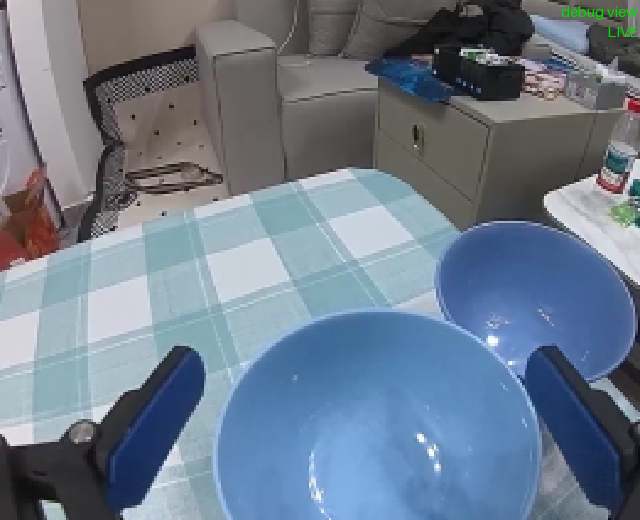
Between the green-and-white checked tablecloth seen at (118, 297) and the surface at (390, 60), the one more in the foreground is the green-and-white checked tablecloth seen at (118, 297).
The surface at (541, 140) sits 0.653 m from the camera.
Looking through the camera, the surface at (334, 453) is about 0.230 m away.
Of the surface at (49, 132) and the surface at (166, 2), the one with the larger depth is the surface at (166, 2).
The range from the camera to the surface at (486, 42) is 1.200 m.
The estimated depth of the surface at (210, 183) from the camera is 1.378 m.
